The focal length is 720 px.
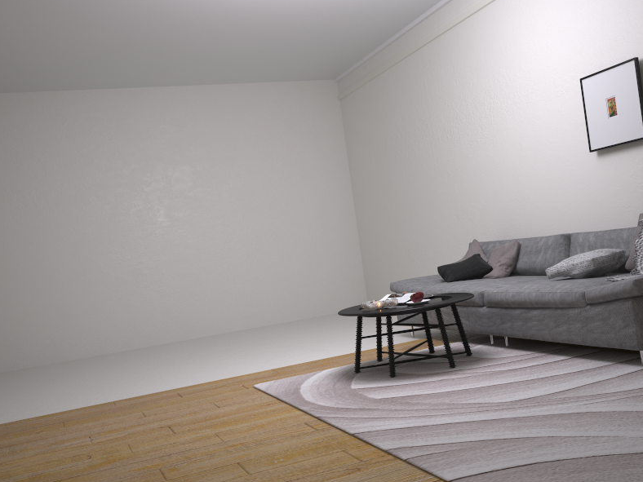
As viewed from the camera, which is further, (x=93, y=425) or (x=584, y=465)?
(x=93, y=425)

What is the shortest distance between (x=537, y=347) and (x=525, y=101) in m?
2.42

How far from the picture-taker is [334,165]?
10.0m

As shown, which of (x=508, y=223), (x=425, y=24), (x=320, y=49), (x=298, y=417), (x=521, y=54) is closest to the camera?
(x=298, y=417)

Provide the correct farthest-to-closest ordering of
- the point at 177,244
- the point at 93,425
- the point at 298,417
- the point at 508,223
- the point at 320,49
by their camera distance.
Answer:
the point at 177,244
the point at 320,49
the point at 508,223
the point at 93,425
the point at 298,417

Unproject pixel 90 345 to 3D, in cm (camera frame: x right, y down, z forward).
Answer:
(-276, 125, 878)

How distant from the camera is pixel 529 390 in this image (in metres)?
3.71

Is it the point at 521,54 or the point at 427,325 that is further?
the point at 521,54

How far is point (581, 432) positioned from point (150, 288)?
22.8 ft

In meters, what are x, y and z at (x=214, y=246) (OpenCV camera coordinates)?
(-1.38, 0.07, 9.36)

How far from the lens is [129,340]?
8.94 meters

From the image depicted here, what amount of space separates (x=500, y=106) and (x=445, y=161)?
1.16 meters

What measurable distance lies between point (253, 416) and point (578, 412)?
1.81 metres

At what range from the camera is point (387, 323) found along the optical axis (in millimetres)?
4665

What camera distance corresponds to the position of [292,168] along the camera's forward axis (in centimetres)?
980

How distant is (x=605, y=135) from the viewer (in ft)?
17.5

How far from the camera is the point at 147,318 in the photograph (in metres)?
9.03

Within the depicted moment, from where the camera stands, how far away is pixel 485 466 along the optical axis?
2625 millimetres

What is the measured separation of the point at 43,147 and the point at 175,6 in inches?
124

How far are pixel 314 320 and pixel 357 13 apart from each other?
3.88 metres

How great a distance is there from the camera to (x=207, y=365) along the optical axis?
6.54 meters

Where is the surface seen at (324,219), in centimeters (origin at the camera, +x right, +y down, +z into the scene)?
(4, -29, 991)

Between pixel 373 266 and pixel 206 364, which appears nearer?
pixel 206 364
